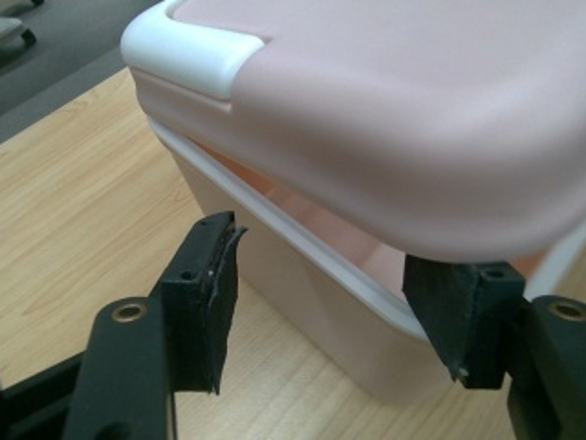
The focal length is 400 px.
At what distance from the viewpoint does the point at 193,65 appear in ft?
0.381

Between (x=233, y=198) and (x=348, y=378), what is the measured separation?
0.434 feet

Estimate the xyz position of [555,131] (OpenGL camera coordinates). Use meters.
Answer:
(0.050, 0.017, -0.077)

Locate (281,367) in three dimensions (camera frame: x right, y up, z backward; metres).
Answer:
(-0.007, -0.083, -0.224)

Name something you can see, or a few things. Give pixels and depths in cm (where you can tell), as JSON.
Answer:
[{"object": "table", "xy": [2, 255], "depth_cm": 28.5}, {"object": "box wall", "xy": [295, 275]}, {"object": "lid", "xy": [442, 110], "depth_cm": 7.8}]

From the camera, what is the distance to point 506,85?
79mm

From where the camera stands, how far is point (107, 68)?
1.401 meters

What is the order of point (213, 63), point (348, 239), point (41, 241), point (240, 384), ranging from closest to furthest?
point (213, 63) < point (240, 384) < point (348, 239) < point (41, 241)

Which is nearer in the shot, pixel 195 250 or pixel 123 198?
pixel 195 250

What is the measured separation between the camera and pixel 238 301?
24.8 cm

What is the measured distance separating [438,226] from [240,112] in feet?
0.204

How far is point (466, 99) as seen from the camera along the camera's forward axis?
0.078m

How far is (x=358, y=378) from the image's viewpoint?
0.201 meters

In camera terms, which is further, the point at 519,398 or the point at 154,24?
the point at 154,24

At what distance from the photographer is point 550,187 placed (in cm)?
8.2

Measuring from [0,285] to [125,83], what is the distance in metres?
0.221

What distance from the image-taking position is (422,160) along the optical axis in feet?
0.259

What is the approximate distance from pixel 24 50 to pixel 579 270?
6.201 feet
